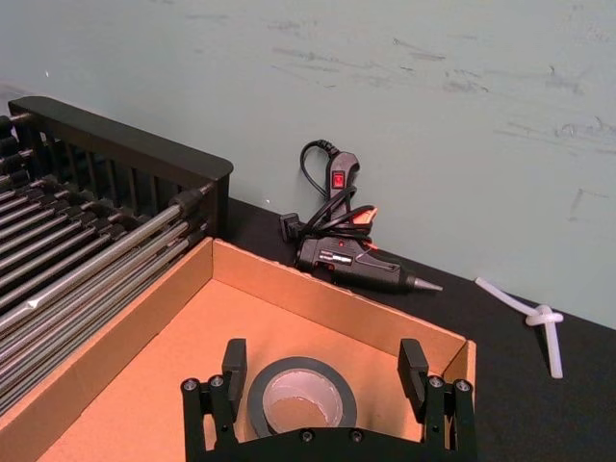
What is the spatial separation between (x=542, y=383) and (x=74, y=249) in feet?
1.216

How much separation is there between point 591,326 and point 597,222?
0.100 metres

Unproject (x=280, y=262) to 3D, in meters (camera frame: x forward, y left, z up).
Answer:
(0.338, 0.027, -0.023)

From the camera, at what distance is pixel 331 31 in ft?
0.954

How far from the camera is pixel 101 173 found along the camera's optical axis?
33.5 cm

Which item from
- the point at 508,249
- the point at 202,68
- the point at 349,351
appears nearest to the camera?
the point at 349,351

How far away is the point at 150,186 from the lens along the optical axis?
29.9cm

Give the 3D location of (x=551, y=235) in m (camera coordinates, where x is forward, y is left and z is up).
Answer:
(0.302, -0.193, 0.001)

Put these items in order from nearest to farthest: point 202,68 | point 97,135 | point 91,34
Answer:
1. point 97,135
2. point 202,68
3. point 91,34

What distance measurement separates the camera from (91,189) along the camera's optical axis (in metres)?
0.347

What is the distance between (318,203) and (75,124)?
0.714 feet

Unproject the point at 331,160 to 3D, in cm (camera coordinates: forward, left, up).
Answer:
(32.7, -1.8, 6.6)

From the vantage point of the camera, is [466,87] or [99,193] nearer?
[466,87]

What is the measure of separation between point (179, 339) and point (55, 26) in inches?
14.52

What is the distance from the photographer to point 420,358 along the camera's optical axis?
0.548 ft

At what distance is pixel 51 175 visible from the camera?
35.8cm

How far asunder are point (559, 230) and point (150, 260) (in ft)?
1.010

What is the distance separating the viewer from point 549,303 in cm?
33.4

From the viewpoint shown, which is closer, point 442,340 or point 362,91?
point 442,340

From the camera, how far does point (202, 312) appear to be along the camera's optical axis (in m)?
0.278

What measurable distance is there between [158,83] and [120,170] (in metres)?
0.117

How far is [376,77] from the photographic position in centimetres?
29.4

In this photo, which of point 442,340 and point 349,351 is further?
point 349,351
